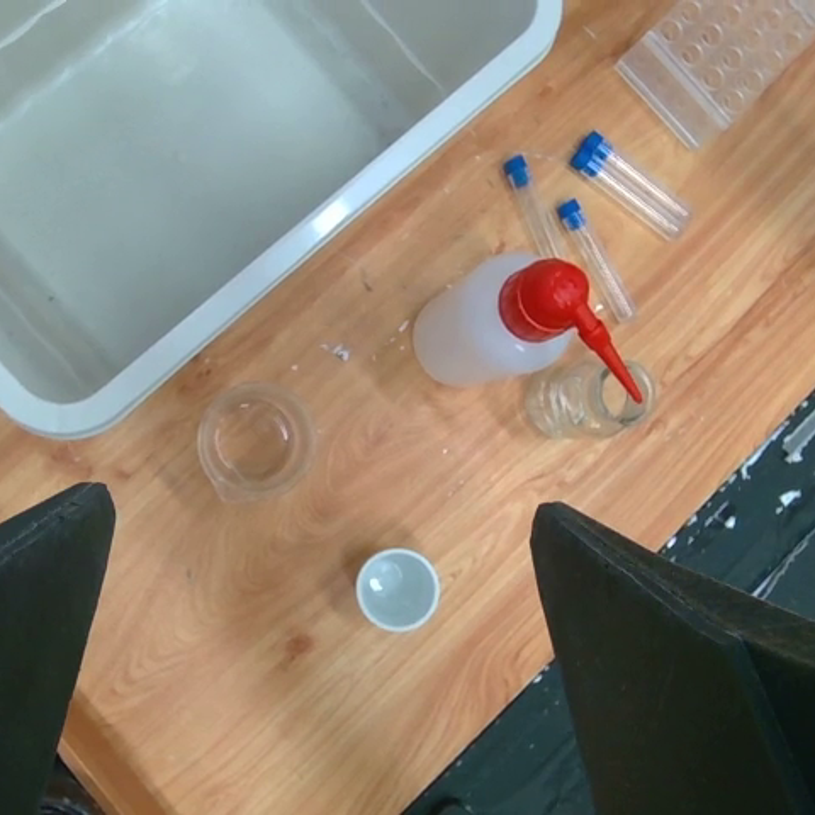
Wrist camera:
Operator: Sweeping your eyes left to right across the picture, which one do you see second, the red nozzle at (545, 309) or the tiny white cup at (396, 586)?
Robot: the red nozzle
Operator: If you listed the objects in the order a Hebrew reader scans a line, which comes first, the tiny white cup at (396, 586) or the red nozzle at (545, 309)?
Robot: the red nozzle
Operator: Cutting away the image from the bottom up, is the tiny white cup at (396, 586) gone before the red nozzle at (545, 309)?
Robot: yes
